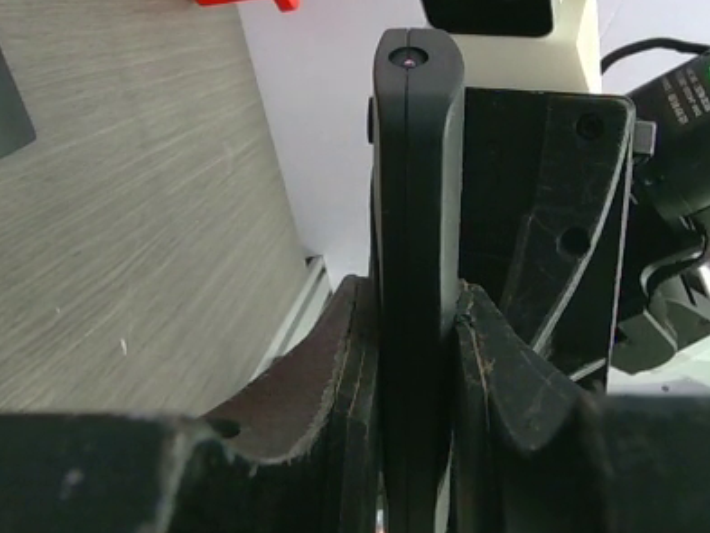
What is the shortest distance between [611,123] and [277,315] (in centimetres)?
46.7

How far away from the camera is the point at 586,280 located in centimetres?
19.9

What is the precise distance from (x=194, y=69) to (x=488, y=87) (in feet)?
1.188

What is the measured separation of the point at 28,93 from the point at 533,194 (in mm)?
253

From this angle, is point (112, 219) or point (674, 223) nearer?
point (674, 223)

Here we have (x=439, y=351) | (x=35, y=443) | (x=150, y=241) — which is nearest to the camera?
(x=35, y=443)

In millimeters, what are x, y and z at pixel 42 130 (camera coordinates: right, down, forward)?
(-145, -64, 342)

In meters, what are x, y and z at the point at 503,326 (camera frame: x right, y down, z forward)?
(0.023, 0.009, 0.111)

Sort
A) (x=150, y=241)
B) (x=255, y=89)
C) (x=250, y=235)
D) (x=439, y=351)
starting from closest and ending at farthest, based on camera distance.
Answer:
(x=439, y=351)
(x=150, y=241)
(x=250, y=235)
(x=255, y=89)

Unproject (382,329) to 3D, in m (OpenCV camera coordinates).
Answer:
(0.004, 0.009, 0.107)

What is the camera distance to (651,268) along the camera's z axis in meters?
0.293

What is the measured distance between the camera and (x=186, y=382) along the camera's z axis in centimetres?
44.3

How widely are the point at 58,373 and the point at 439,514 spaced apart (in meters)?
0.248

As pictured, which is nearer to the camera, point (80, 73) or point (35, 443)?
point (35, 443)

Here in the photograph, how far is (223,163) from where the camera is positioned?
55.9 cm

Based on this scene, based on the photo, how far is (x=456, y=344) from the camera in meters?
0.105

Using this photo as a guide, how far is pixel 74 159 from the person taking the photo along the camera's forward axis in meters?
0.364

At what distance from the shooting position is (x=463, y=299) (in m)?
0.125

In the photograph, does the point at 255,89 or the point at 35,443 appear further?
the point at 255,89

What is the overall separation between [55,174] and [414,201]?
292 millimetres

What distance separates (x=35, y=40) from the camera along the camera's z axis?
0.346m

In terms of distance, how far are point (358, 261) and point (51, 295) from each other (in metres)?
0.465

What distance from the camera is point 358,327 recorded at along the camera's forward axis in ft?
0.366
